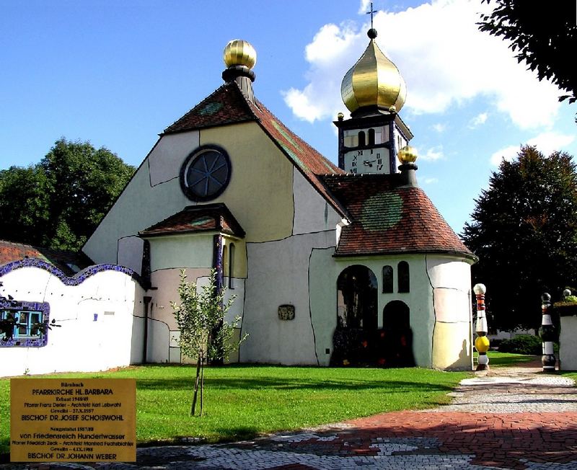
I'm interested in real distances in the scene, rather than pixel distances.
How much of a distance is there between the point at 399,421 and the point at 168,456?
3.84 meters

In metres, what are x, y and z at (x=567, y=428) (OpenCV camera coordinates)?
(3.82, 2.66, 8.56)

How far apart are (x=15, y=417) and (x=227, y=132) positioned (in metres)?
19.4

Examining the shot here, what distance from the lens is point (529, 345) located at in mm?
34594

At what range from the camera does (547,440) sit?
7.80 m

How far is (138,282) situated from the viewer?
70.5ft

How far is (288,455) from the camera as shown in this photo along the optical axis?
7227mm

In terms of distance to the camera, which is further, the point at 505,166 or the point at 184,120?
the point at 505,166

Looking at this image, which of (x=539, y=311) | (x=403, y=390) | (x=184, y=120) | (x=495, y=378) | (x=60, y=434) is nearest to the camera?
(x=60, y=434)

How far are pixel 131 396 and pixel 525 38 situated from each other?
663cm

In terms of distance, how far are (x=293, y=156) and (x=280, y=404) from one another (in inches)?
546

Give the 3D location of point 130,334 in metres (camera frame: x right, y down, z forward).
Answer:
(-5.28, 3.33, 20.81)

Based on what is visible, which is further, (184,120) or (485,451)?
(184,120)

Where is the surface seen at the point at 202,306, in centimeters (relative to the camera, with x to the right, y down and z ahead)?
(-137, 113, 992)

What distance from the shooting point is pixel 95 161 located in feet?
125

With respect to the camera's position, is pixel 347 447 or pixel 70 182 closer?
pixel 347 447

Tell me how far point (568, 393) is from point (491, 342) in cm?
3992

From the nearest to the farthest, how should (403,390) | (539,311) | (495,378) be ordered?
(403,390) → (495,378) → (539,311)

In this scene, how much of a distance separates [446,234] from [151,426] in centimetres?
1533

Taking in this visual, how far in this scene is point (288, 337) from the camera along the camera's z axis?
2212cm

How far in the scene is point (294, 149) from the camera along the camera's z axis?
25828 millimetres

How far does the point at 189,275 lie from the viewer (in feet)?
71.3

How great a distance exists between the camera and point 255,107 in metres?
26.3
